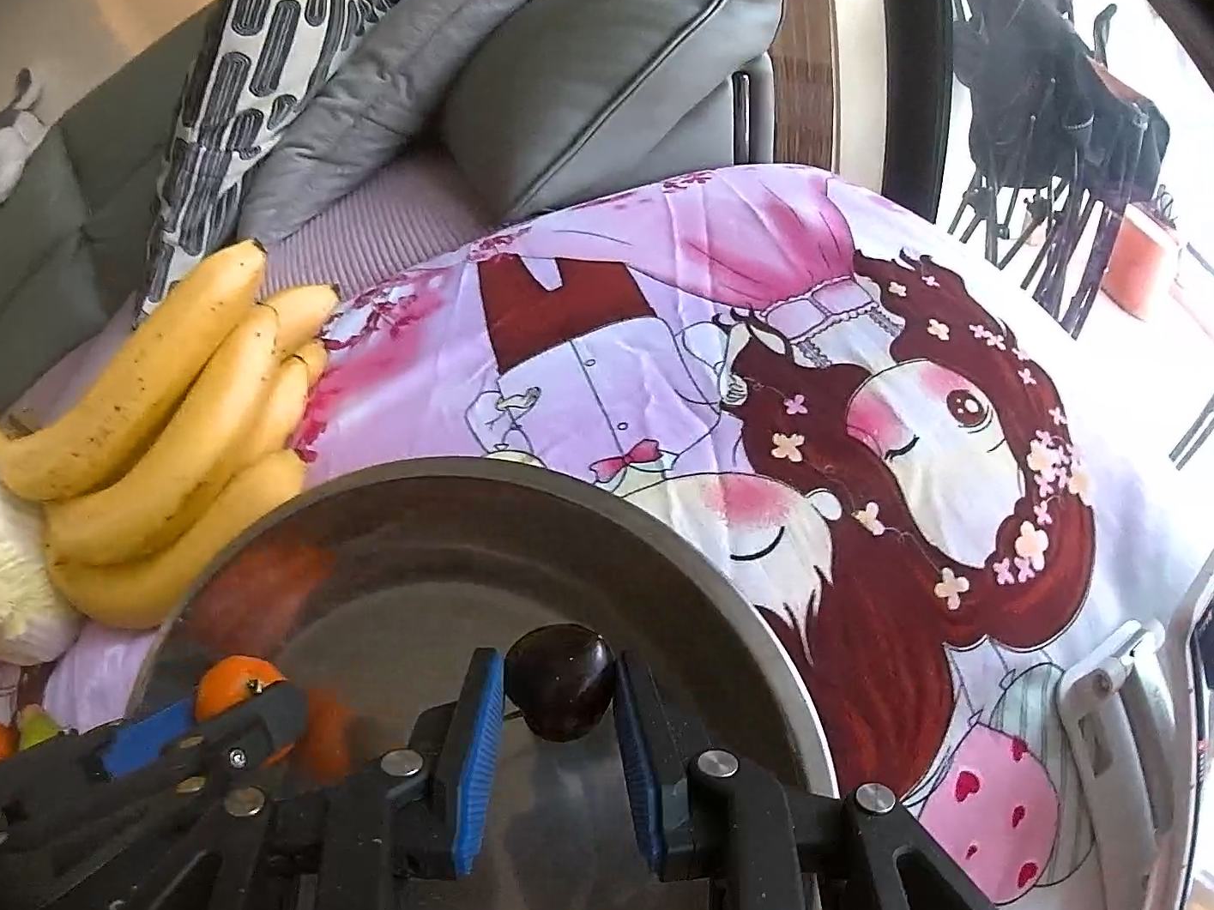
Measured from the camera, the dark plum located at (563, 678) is 0.12 m away.
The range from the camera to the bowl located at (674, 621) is 0.14 m.
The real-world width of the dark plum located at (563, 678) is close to 0.03 m.
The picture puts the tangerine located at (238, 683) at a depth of 0.15 m.
